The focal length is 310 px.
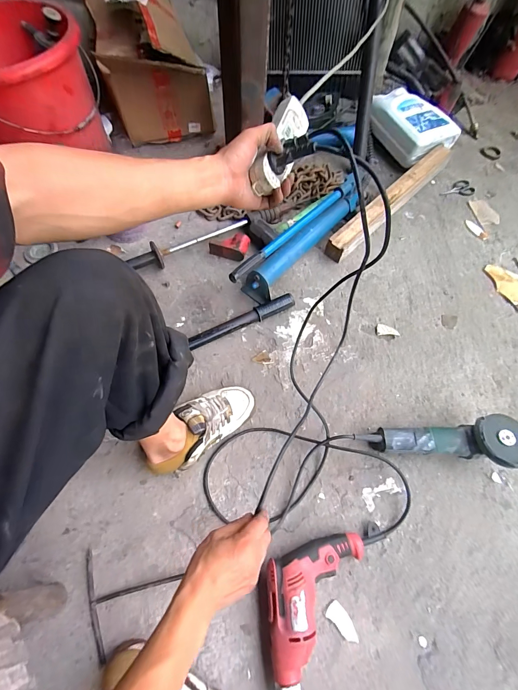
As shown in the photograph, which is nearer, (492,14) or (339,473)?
(339,473)

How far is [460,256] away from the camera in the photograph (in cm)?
92.0

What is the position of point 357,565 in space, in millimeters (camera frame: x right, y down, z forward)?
(191, 428, 620)

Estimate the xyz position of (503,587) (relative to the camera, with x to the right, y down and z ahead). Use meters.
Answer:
(0.466, 0.463, 0.613)

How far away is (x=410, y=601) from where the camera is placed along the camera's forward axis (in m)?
0.593

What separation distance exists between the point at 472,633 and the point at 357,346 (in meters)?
0.580

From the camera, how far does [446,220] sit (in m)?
0.965

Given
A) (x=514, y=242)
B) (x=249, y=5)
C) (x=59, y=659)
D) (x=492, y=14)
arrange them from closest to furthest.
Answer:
(x=59, y=659), (x=249, y=5), (x=514, y=242), (x=492, y=14)

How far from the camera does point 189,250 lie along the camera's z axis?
893mm

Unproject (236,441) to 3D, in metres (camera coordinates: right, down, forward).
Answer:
(-0.050, 0.212, 0.698)

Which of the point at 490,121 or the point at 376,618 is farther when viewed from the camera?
the point at 490,121

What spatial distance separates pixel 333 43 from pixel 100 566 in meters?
1.608

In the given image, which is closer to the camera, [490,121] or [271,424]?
[271,424]

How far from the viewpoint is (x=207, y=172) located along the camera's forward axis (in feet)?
1.235

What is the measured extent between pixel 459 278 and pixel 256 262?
23.76 inches

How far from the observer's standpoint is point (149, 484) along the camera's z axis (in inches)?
25.96

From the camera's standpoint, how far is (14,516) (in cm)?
27.0

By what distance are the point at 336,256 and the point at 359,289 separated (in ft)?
0.370

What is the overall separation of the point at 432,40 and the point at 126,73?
109.3cm

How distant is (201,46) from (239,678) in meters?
1.861

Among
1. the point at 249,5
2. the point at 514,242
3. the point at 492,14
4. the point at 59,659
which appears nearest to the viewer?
the point at 59,659

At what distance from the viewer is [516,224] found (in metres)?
0.963

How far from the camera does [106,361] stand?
1.051ft
